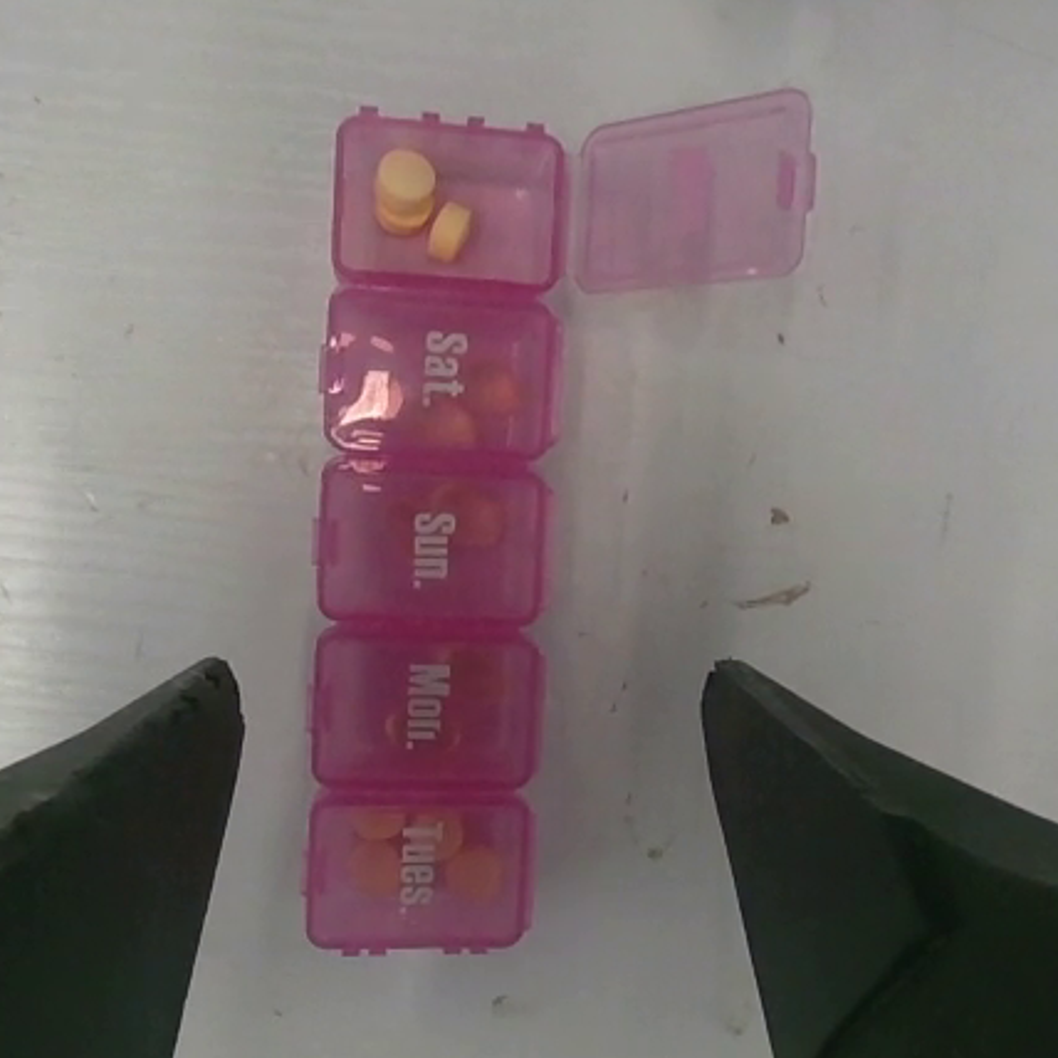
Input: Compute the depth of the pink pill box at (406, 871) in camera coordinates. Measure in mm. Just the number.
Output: 163
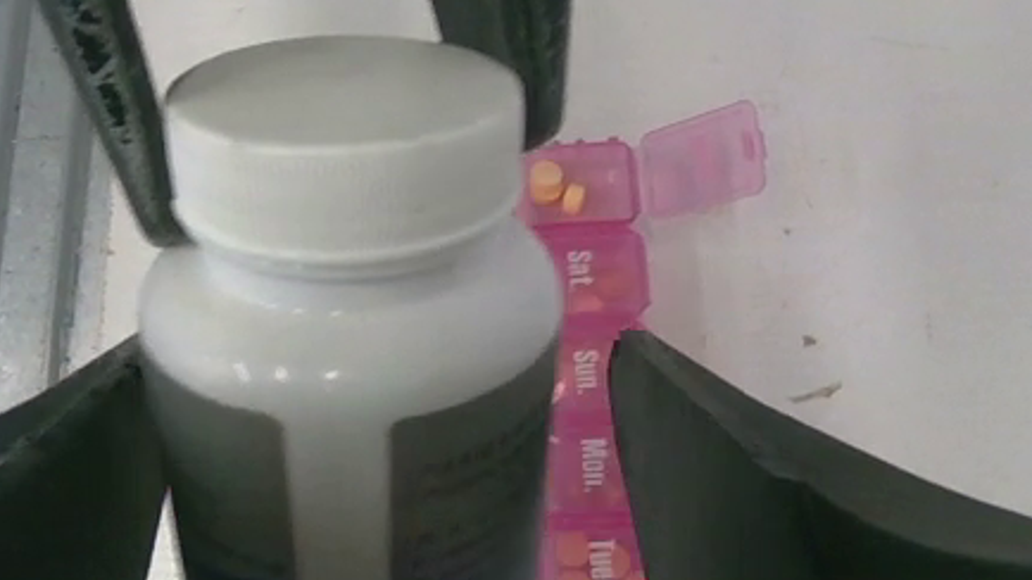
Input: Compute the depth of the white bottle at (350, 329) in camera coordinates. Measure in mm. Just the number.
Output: 92
